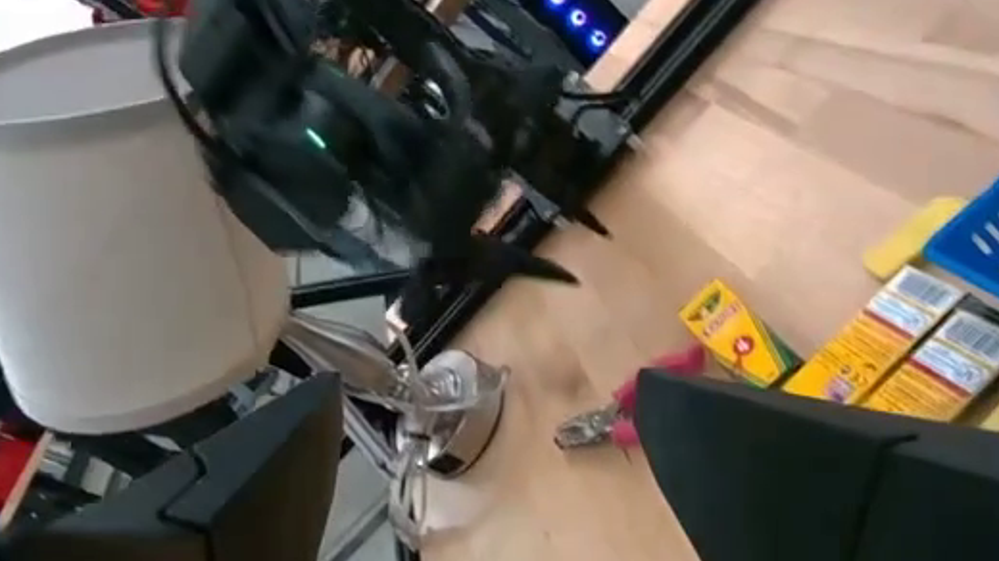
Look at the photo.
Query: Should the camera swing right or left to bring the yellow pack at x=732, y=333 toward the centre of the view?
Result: Right.
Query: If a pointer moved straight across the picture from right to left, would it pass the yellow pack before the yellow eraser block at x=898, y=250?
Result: No.
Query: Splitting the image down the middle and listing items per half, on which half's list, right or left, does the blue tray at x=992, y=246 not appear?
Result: Left.
